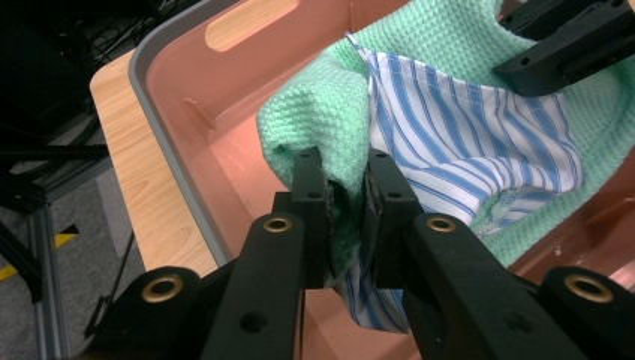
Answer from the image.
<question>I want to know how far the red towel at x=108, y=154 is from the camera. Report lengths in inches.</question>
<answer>not in frame</answer>
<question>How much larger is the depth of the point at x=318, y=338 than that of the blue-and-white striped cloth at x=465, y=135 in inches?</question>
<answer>2.2</answer>
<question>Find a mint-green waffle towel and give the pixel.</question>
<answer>x=313, y=105</answer>
